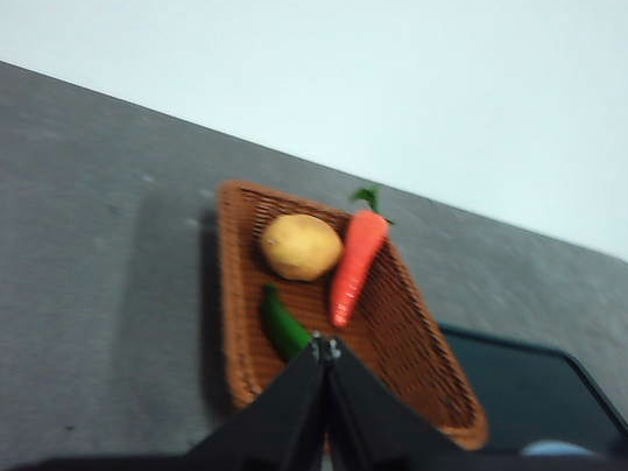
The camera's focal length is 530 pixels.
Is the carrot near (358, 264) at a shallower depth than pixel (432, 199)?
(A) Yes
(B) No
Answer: (A) Yes
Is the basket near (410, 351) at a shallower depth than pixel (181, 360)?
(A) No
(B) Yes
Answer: (A) No
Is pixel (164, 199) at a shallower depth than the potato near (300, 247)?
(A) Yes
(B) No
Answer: (B) No
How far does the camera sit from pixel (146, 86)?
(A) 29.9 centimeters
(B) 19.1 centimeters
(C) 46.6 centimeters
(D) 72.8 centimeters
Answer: (D) 72.8 centimeters
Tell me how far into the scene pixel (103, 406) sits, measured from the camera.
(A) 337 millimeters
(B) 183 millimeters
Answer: (A) 337 millimeters
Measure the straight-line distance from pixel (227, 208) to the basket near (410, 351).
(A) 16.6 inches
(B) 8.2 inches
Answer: (B) 8.2 inches
